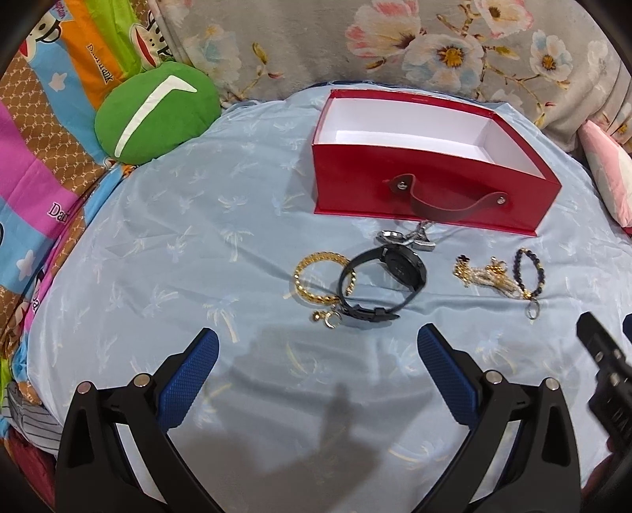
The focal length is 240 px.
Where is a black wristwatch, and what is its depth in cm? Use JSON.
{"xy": [402, 262], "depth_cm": 20.2}
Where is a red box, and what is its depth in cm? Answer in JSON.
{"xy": [394, 154], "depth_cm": 21.5}
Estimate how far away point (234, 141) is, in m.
0.452
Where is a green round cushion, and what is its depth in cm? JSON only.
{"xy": [165, 105], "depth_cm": 44.2}
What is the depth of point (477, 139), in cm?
37.1
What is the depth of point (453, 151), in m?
0.372
